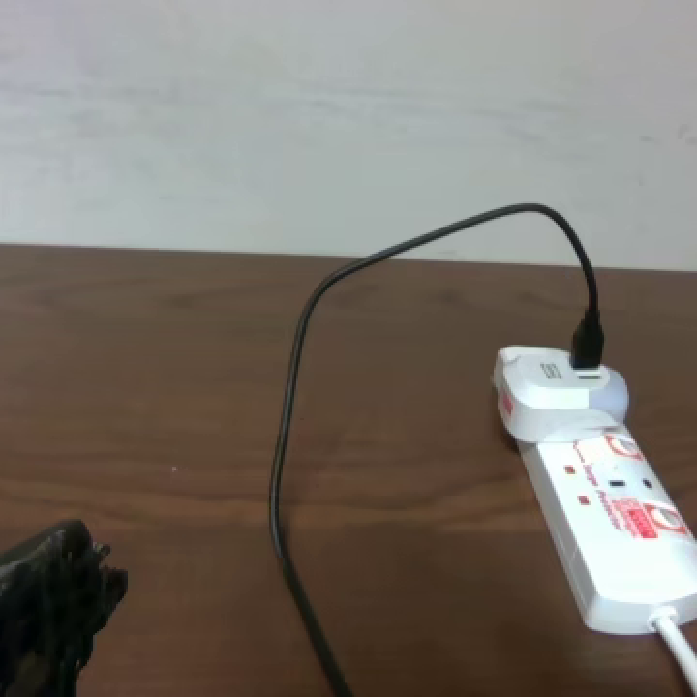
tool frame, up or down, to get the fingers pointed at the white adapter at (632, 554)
Move down.
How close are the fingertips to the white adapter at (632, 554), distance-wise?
The gap is 22.6 cm.
